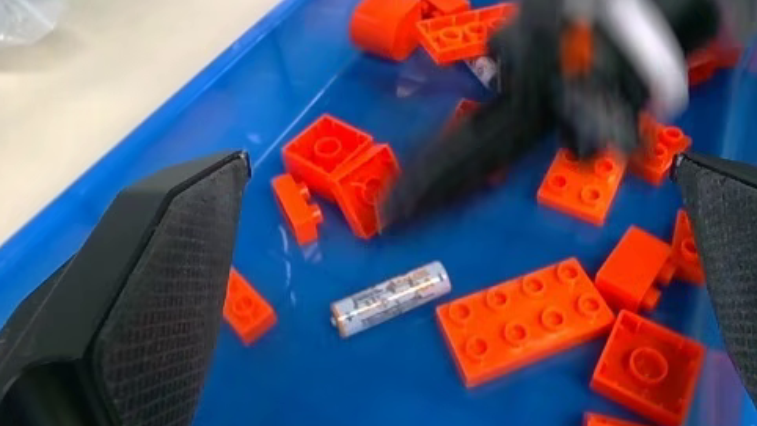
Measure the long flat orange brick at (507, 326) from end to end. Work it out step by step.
Physical size ≈ 5.7 cm
Opposite edges: (450, 348), (597, 292)
Apparent size = √((597 − 450)² + (348 − 292)²) = 157 px
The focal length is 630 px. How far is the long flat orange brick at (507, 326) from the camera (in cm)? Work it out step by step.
Distance from the camera = focal length × physical size ÷ apparent size = 630 × 5.7 ÷ 157 = 22.9 cm
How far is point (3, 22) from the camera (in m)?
0.34
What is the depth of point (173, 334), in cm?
7.1
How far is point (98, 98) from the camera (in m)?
0.35
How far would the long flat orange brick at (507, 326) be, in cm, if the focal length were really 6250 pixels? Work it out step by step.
Distance from the camera = focal length × physical size ÷ apparent size = 6250 × 5.7 ÷ 157 = 226.9 cm
